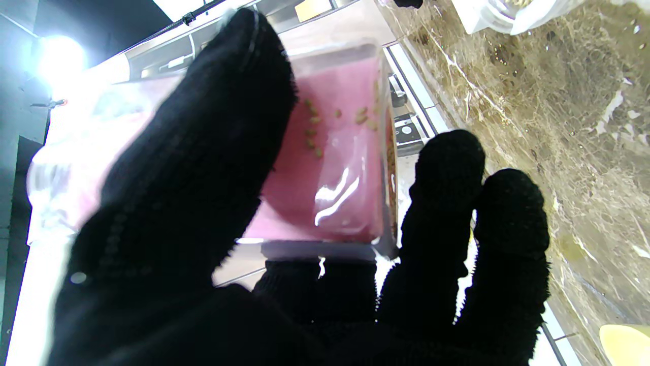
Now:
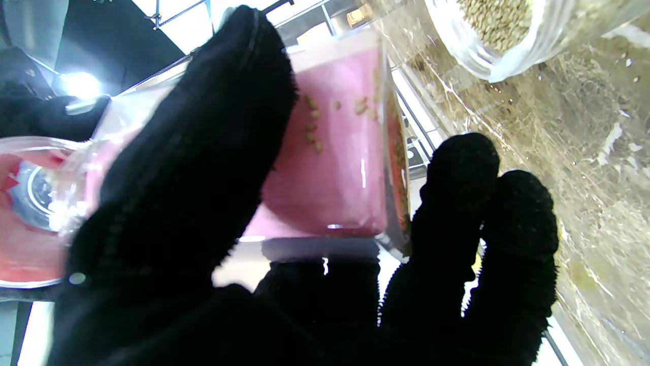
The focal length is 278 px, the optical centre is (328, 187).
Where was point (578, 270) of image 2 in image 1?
[566, 239]
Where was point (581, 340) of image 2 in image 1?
[561, 306]
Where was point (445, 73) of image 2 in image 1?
[449, 47]
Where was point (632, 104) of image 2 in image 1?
[635, 71]
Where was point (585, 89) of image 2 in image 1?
[591, 57]
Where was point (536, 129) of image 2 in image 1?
[538, 101]
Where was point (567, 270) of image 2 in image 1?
[555, 239]
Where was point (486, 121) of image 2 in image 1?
[488, 95]
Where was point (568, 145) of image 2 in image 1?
[569, 115]
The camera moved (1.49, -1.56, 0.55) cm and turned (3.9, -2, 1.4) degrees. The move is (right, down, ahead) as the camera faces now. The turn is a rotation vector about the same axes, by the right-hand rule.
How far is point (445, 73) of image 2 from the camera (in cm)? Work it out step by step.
Same point in image 1: (449, 47)
Lens distortion: small
With the camera's turn undone = (449, 47) rotated by (-3.9, 2, -1.4) degrees = (453, 65)
Parallax in x = 453 - 445 = 8 px, too small to triangulate
Estimated depth ≈ 38.0 cm
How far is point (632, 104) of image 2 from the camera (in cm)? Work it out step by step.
Same point in image 1: (635, 71)
Lens distortion: too large to triangulate
Estimated depth ≈ 15.5 cm
